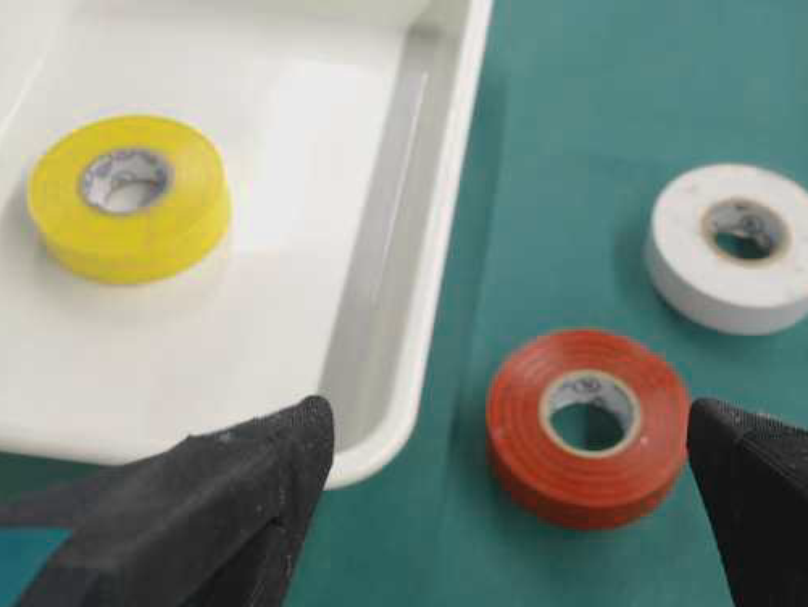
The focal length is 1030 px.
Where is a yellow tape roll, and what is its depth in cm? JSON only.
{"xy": [129, 205], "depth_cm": 41.5}
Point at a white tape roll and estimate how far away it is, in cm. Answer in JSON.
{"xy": [757, 289], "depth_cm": 39.9}
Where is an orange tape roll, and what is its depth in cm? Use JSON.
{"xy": [578, 488], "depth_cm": 34.5}
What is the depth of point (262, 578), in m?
0.137
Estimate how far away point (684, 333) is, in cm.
40.9
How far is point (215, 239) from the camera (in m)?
0.409
